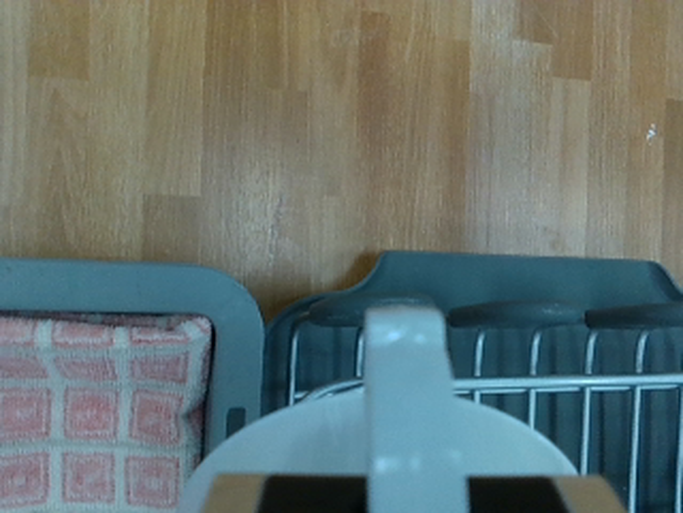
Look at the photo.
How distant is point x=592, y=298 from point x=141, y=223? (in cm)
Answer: 24.6
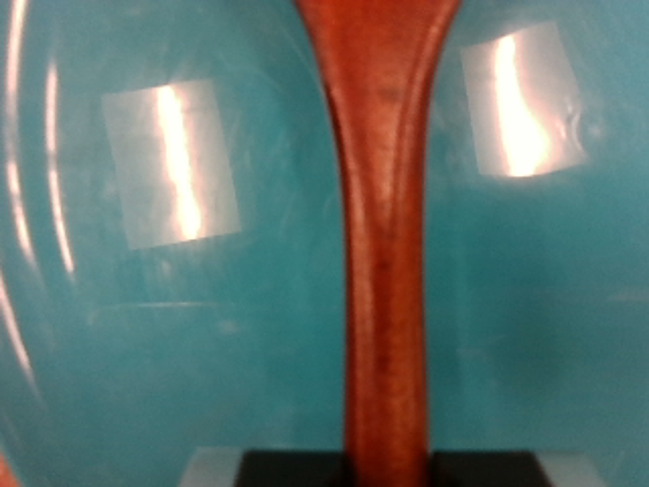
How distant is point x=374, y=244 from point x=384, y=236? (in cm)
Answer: 0.2
